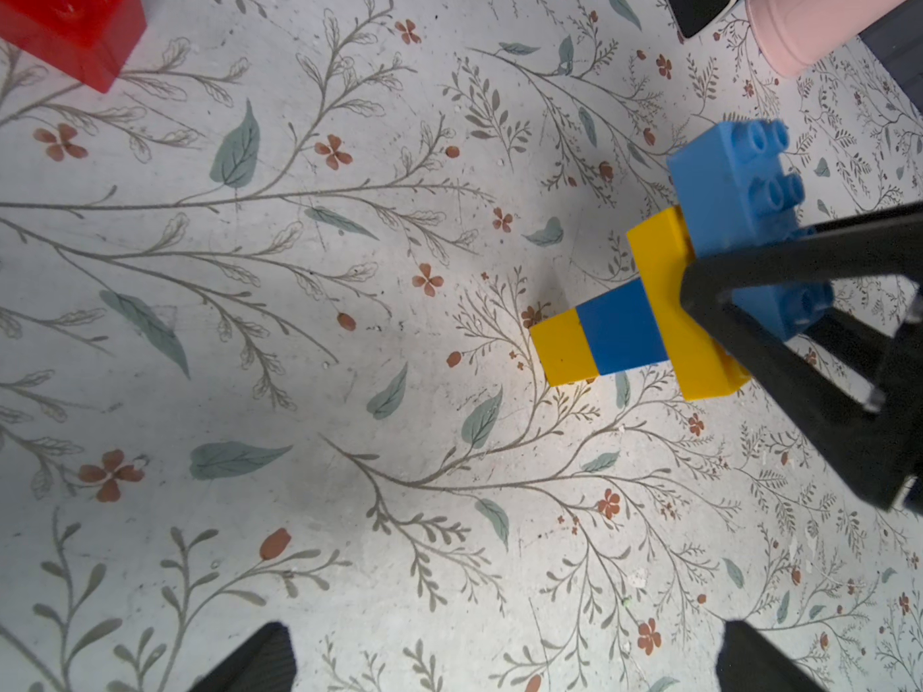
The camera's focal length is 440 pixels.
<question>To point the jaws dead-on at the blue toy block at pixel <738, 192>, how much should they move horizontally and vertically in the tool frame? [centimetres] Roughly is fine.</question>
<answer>You'd move 6 cm right and 8 cm up.</answer>
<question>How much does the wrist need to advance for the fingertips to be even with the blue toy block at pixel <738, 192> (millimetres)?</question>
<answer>Close to 65 mm.</answer>
